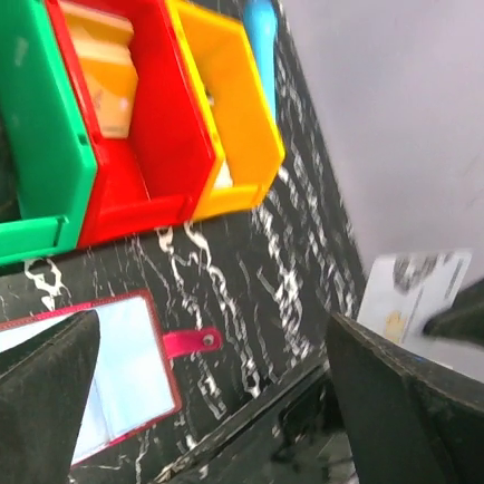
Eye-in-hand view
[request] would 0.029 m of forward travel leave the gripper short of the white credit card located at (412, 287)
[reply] Yes
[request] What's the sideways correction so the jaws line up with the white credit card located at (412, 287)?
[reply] Something like 0.101 m to the right.
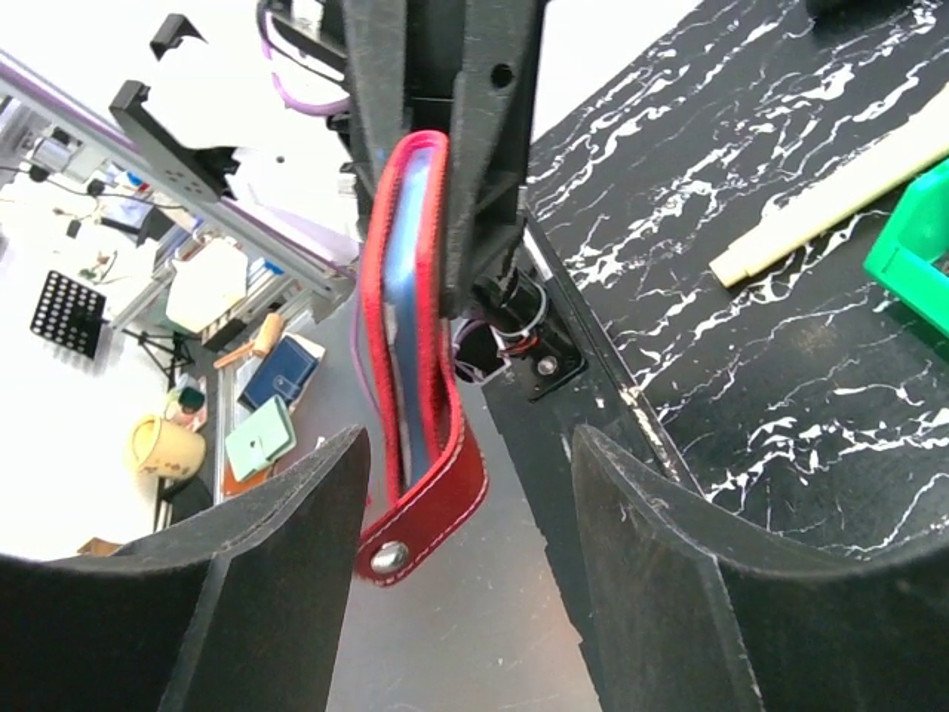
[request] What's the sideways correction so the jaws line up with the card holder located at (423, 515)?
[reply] Something like 0.012 m to the left.
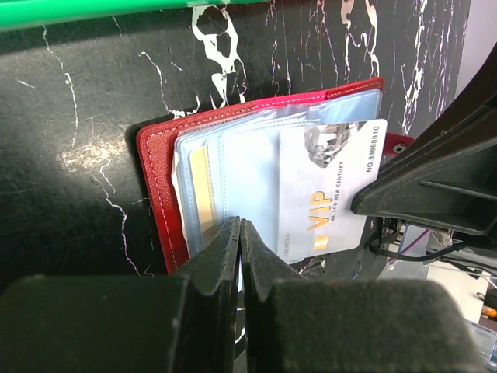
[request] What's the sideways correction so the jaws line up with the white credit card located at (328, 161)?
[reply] Something like 0.044 m to the right.
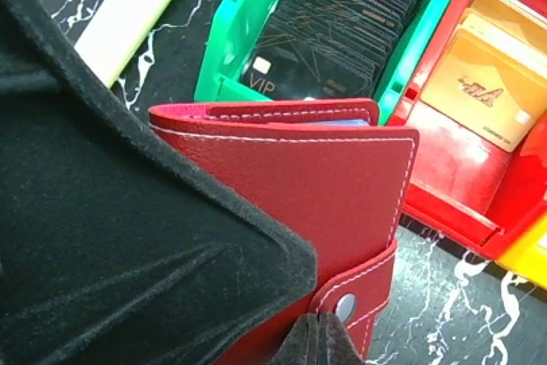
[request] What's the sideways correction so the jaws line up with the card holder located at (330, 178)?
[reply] Something like 0.003 m to the right.
